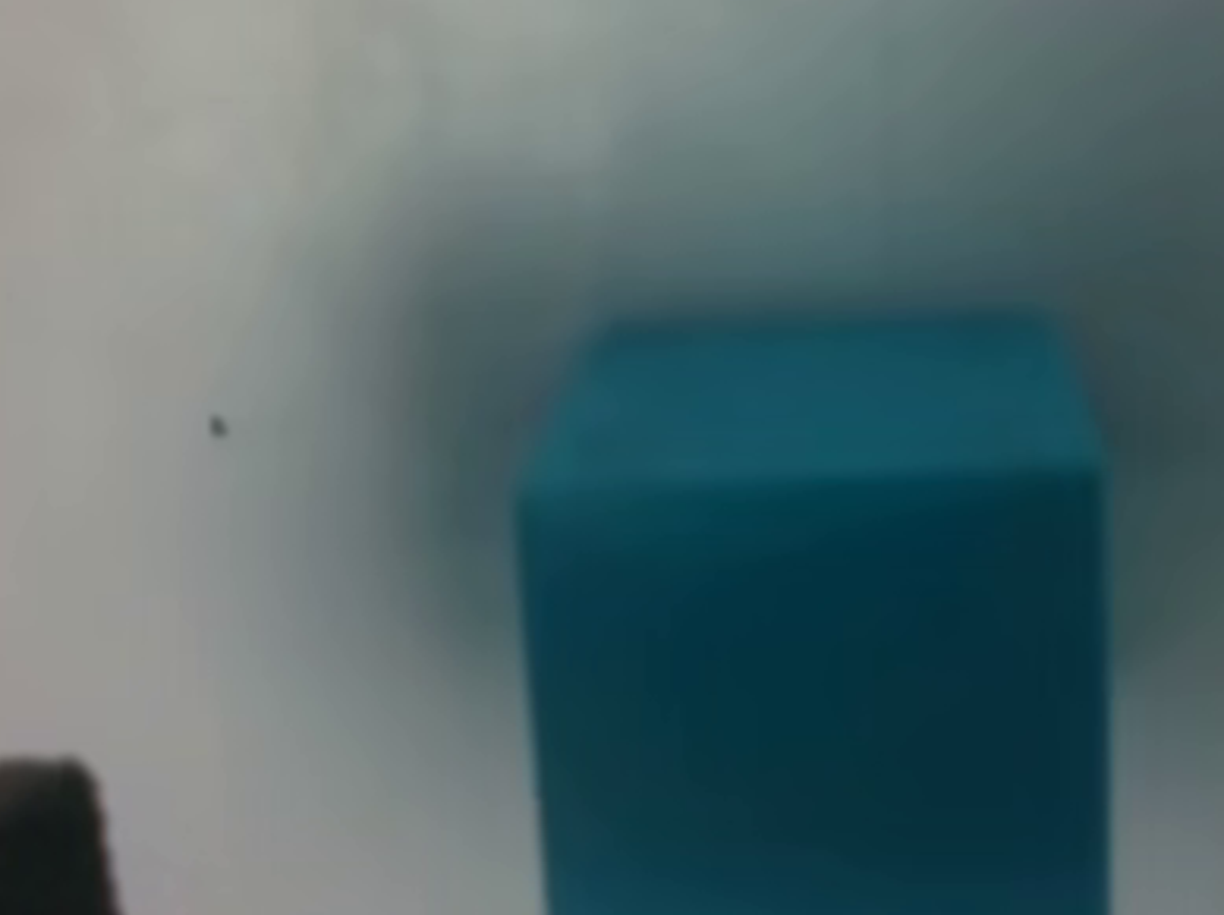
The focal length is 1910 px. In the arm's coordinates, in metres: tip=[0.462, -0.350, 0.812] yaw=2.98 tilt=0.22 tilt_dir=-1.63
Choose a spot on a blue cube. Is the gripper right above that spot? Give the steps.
Blue cube: at (819, 658)
Going straight down, the gripper lands at: (854, 779)
Gap right in the picture ≈ -0.002 m
Gap up in the picture ≈ 0.009 m
Picture right, in the arm's axes = (cos(yaw), sin(yaw)) = (cos(2.98), sin(2.98)) = (-0.987, 0.161)
Picture up, in the arm's axes = (-sin(yaw), cos(yaw)) = (-0.161, -0.987)
Move = gap right × picture right + gap up × picture up = -0.002 × (-0.987, 0.161) + 0.009 × (-0.161, -0.987) = (0.001, -0.009) m
Target = tip + move = (0.462, -0.350) + (0.001, -0.009) = (0.463, -0.359) m
Length of the move = √(0.001² + (-0.009)²) = 0.009 m
Lined up (within 0.02 m)? 0.009 < 0.02, so yes
